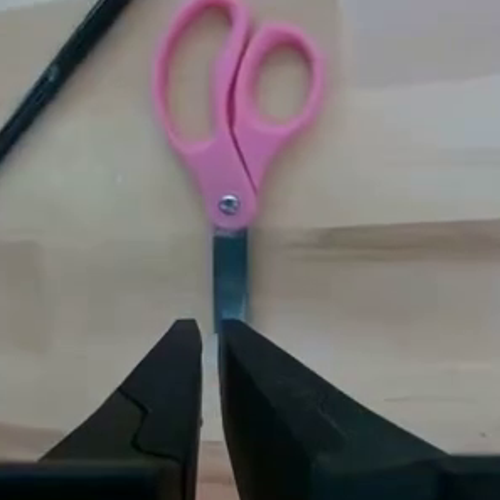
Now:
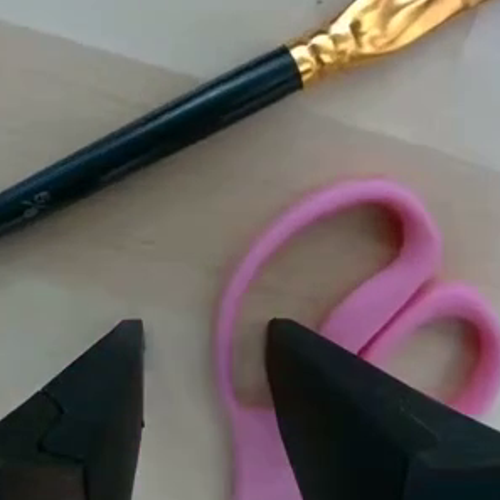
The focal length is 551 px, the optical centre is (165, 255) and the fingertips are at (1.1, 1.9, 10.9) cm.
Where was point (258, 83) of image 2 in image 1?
out of view
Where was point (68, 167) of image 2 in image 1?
[63, 52]
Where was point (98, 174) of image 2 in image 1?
[75, 52]
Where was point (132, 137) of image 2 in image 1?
[83, 30]
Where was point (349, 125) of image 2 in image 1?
out of view
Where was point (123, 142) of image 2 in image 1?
[79, 32]
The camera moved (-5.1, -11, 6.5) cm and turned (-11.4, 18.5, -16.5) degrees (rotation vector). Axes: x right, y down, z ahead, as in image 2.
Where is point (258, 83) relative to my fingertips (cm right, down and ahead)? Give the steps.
Same point in image 1: out of view, so can't triangulate
Depth ≈ 9.1 cm
Right of the camera = (x - centre x) * depth / focal length = (258 - 165) * 9.1 / 551 = 1.5 cm
Down from the camera = (y - centre y) * depth / focal length = (83 - 255) * 9.1 / 551 = -2.8 cm
From the fingertips = (right, down, depth) - fingertips = (1.5, -2.8, 9.1) - (1.1, 1.9, 10.9) = (0.4, -4.7, -1.8) cm
Between the fingers? no
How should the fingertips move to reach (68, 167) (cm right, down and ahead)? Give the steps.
Same point in image 1: (63, 52)
Lens distortion: small
Corrected for the turn = (63, 52) rotated by (11.4, -18.5, 16.5) degrees = (-63, -171)
Disparity in y = -171 - 167 = -338 px
Pixels from centre = -171 - 255 = -426 px
Depth = (focal length * move down - pixels from centre * move ahead) / disparity = (551 * (-11) - (-426) * 6.5) / (-338) = (-6061 - (-2769)) / (-338) = -3292 / (-338) = 9.7 cm
Right of the camera = (x - centre x) * depth / focal length = (68 - 165) * 9.7 / 551 = -1.7 cm
Down from the camera = (y - centre y) * depth / focal length = (167 - 255) * 9.7 / 551 = -1.5 cm
From the fingertips = (right, down, depth) - fingertips = (-1.7, -1.5, 9.7) - (1.1, 1.9, 10.9) = (-2.8, -3.4, -1.2) cm
Between the fingers? no
